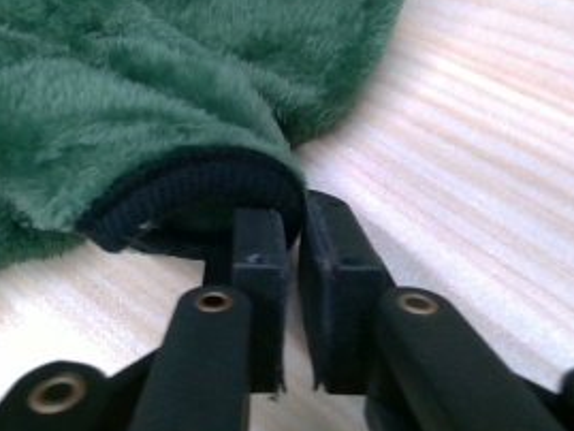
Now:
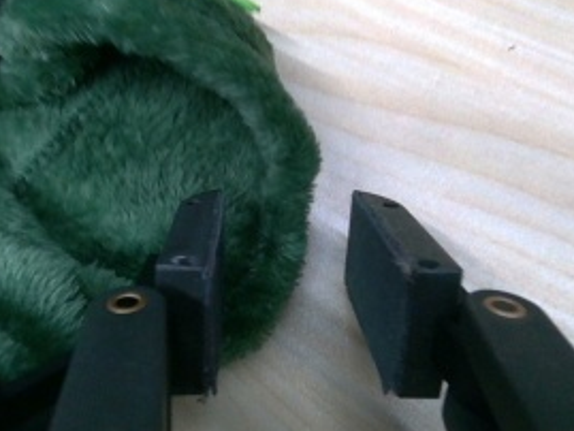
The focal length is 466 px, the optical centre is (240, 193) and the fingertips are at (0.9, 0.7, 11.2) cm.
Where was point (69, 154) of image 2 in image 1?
out of view
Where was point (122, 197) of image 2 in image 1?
[218, 15]
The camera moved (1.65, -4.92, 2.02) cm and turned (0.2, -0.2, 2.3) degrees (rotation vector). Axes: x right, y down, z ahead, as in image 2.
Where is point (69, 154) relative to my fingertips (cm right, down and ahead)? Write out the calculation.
Match in image 1: out of view, so can't triangulate
Depth by eye ≈ 11.1 cm
Right of the camera = (x - centre x) × depth / focal length = (69 - 240) × 11.1 / 466 = -4.1 cm
Down from the camera = (y - centre y) × depth / focal length = (154 - 193) × 11.1 / 466 = -0.9 cm
Offset = (right, down, depth) - fingertips = (-4.1, -0.9, 11.1) - (0.9, 0.7, 11.2) = (-5.0, -1.6, -0.1) cm
Is that point where the fingertips would close? maybe
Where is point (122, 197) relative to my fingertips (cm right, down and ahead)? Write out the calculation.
Match in image 1: (218, 15)
Lens distortion: small
With the camera's turn undone = (218, 15) rotated by (-0.2, 0.2, -2.3) degrees = (213, 18)
Parallax in y = 18 - 197 = -179 px
Pixels from centre = 18 - 193 = -175 px
Depth = (focal length × move down - pixels from centre × move ahead) / parallax = (466 × (-4.92) - (-175) × 2.02) / (-179) = (-2292.72 - (-353.5)) / (-179) = -1939.22 / (-179) = 10.8 cm
Right of the camera = (x - centre x) × depth / focal length = (122 - 240) × 10.8 / 466 = -2.7 cm
Down from the camera = (y - centre y) × depth / focal length = (197 - 193) × 10.8 / 466 = 0.1 cm
Offset = (right, down, depth) - fingertips = (-2.7, 0.1, 10.8) - (0.9, 0.7, 11.2) = (-3.6, -0.6, -0.4) cm
Is that point where the fingertips would close? maybe
